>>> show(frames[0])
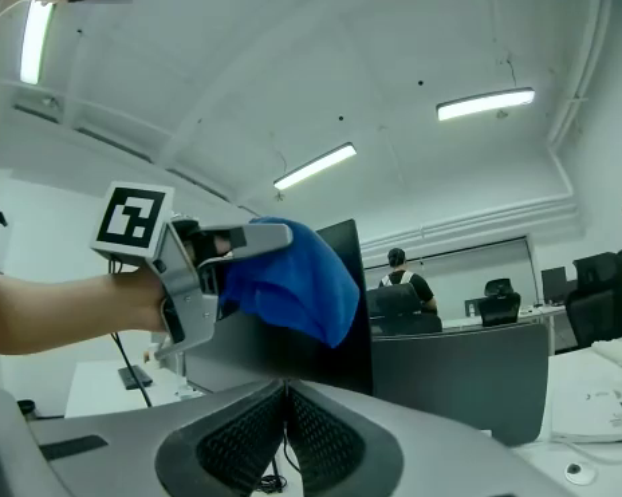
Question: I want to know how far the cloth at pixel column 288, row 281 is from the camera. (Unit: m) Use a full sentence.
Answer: The estimated depth of the cloth at pixel column 288, row 281 from the camera is 0.21 m.

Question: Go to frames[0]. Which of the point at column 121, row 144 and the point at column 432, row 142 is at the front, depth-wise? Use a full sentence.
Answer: In the depth comparison of the point at column 121, row 144 and the point at column 432, row 142, the closer one is the point at column 121, row 144.

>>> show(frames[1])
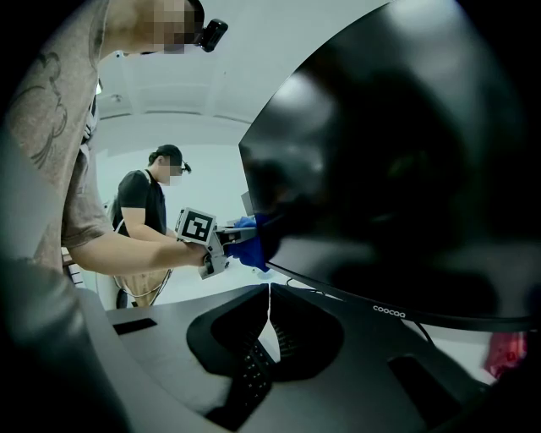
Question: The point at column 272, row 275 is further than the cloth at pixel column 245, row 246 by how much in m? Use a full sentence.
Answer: Taking the cloth at pixel column 245, row 246 as the reference, the point at column 272, row 275 is farther away by 0.15 m.

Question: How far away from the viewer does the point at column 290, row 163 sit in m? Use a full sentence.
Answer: The distance between the lens and the point at column 290, row 163 is 0.19 m.

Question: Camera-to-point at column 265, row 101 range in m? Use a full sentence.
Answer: The camera depth at the point at column 265, row 101 is 2.19 m.

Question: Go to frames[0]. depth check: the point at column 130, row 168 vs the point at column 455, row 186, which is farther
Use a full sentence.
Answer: As for the point at column 130, row 168 and the point at column 455, row 186, the farther away is the point at column 455, row 186.

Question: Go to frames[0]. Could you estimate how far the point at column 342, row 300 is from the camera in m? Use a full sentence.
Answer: The point at column 342, row 300 appears at a camera distance of 0.21 m.

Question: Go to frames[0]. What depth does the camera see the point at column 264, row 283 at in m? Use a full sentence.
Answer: The distance between the lens and the point at column 264, row 283 is 0.21 m.

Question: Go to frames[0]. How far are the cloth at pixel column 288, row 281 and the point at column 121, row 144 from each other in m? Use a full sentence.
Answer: The distance from the cloth at pixel column 288, row 281 to the point at column 121, row 144 is 3.54 m.

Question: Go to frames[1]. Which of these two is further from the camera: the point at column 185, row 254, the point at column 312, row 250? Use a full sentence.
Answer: For the point at column 185, row 254 versus the point at column 312, row 250, the deeper object is the point at column 185, row 254.

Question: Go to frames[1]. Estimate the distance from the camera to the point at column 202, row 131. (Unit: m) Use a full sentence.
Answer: The distance between the lens and the point at column 202, row 131 is 2.04 m.

